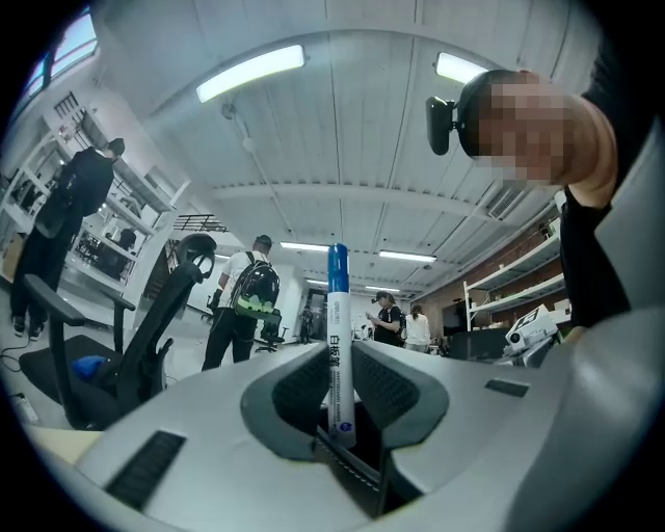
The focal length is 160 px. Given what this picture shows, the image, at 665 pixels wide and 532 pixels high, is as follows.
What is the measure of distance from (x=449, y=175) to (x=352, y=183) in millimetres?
1357

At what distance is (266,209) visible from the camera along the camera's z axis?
2926mm

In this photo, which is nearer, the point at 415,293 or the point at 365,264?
the point at 365,264

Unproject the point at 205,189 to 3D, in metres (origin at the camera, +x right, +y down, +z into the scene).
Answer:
(-2.493, -1.452, 2.357)

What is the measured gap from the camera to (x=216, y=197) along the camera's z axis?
8.144 feet

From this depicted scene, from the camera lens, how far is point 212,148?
1.686 metres

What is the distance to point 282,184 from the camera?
2.328 meters

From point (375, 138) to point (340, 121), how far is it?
1.462 feet

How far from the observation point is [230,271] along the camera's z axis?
4.044 ft

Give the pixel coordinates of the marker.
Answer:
(339, 331)

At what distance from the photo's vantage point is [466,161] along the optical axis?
4.570 feet

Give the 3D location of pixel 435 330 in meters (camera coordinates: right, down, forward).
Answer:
(3.156, 2.070, 4.184)

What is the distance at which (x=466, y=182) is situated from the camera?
165.2 centimetres

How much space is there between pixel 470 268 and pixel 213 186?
235.53 inches

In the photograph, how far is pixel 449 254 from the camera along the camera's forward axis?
3.341 m

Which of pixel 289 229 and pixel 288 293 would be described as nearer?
pixel 289 229

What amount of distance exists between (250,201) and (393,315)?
10.445 feet
